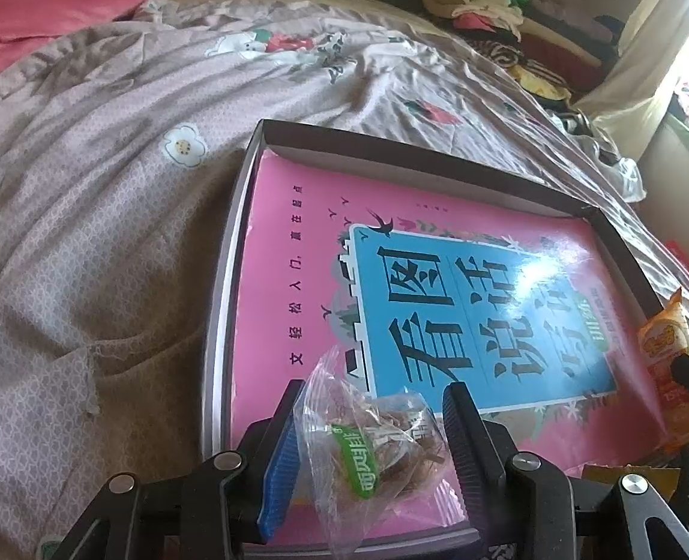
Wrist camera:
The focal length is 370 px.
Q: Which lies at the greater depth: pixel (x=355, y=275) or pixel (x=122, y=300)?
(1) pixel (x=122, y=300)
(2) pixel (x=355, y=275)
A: 2
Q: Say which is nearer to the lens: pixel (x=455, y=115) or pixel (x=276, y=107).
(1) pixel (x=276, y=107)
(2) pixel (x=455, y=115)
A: 1
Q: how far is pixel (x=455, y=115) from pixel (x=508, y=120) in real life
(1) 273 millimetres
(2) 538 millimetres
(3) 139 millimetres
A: 3
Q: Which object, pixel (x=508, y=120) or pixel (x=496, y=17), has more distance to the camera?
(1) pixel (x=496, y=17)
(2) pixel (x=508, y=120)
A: 1
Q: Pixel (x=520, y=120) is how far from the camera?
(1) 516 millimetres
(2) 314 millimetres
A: 1
